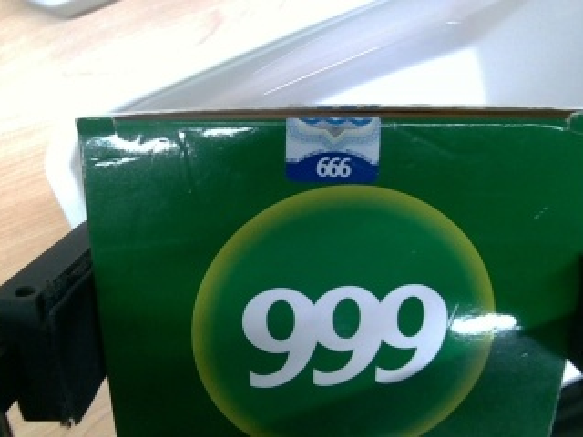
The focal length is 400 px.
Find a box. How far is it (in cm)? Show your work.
Position in the image: (337, 246)
Opposite edges: (96, 272), (577, 270)
Size in pixels = √((577 - 96)² + (272 - 270)²) = 481 px
Real size ≈ 8.6 cm
Distance from the camera = focal length · real size / size in pixels = 400 · 8.6 / 481 = 7.2 cm
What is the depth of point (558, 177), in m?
0.066
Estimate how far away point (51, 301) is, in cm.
6.3
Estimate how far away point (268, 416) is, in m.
0.075
